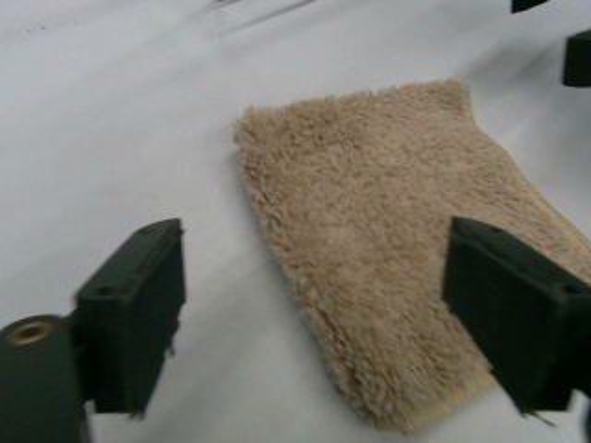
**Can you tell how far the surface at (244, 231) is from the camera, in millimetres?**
158 millimetres.

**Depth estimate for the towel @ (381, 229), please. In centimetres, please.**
15.2 centimetres.

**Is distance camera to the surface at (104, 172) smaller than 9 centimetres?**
Nope.

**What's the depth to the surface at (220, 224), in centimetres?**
15.7 centimetres.

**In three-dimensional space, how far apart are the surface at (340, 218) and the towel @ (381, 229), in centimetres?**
1.6 centimetres.

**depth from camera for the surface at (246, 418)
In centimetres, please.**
12.6 centimetres.

